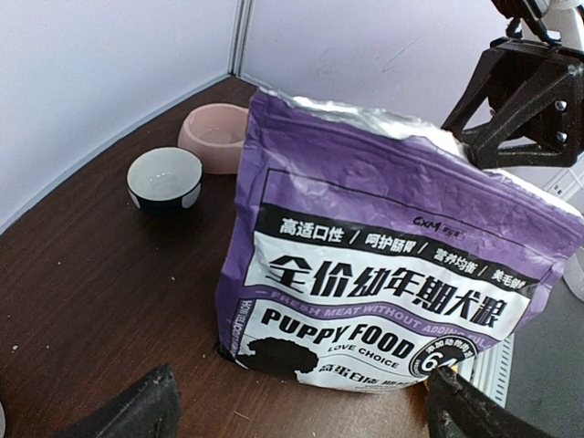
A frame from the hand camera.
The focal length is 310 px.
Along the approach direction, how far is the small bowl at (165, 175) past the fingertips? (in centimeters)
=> I'd say 37.9 centimeters.
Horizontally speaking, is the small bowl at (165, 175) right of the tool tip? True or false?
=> false
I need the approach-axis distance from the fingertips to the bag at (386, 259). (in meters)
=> 0.094 meters ahead.
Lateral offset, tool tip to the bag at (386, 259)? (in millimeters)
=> 50 millimeters to the right, approximately.
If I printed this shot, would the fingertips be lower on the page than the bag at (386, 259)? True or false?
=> True.
